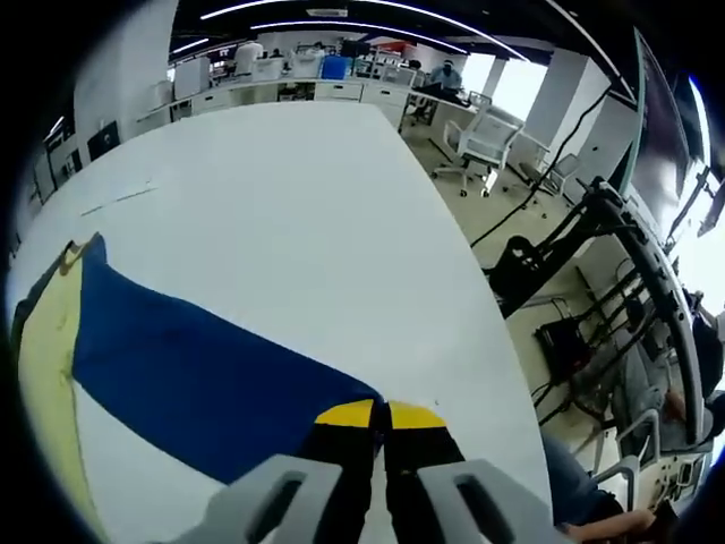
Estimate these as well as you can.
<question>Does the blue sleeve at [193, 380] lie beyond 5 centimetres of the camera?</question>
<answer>yes</answer>
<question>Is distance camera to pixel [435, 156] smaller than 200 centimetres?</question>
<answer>no</answer>
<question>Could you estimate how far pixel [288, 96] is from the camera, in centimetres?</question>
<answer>304.4 centimetres</answer>
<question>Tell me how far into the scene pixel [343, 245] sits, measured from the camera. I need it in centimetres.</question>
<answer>22.5 centimetres</answer>
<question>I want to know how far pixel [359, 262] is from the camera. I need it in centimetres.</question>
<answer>21.6 centimetres</answer>
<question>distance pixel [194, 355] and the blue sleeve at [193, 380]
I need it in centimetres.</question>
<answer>1.7 centimetres</answer>
